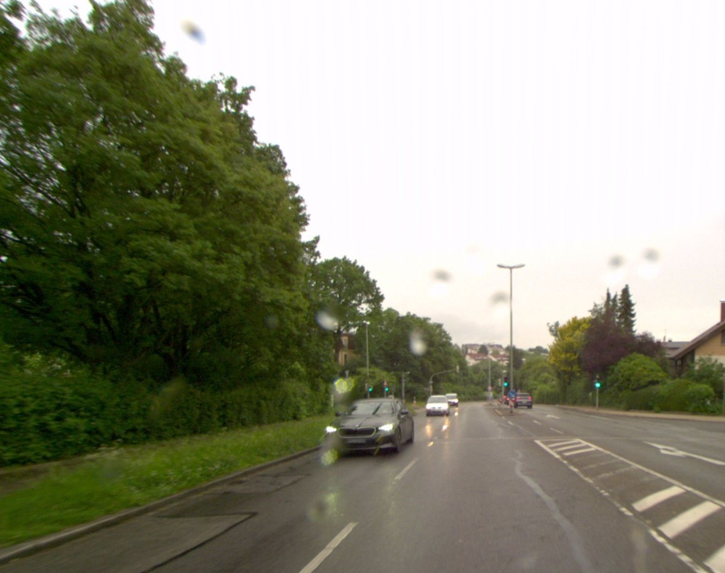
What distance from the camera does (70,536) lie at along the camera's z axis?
638cm

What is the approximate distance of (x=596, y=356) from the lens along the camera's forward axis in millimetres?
44386

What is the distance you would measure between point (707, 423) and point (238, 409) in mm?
22950

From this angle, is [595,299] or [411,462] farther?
[595,299]

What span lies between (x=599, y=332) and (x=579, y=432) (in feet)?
101

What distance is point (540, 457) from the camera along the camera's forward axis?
10.5 m

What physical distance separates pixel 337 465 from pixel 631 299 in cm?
5715

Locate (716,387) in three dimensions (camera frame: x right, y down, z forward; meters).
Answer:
(24.18, 6.28, 28.63)

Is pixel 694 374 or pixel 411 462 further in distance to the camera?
pixel 694 374

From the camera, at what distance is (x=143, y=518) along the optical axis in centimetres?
733

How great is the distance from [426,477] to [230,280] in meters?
7.14

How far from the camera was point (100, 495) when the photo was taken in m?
7.54

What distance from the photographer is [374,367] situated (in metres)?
72.1

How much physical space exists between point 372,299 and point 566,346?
1365 inches

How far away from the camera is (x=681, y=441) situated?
531 inches

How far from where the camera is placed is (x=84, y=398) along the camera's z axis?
12442 millimetres

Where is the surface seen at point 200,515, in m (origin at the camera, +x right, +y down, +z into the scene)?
(-2.33, 3.37, 7.50)

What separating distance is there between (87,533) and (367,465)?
593 centimetres

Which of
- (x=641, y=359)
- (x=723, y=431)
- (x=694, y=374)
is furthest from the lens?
(x=641, y=359)

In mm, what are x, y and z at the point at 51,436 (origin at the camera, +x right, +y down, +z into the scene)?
(-6060, 3148, 11383)

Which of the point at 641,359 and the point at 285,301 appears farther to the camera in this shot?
the point at 641,359

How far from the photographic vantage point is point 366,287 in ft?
254

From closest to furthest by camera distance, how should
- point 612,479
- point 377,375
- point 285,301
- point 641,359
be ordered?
point 612,479
point 285,301
point 641,359
point 377,375
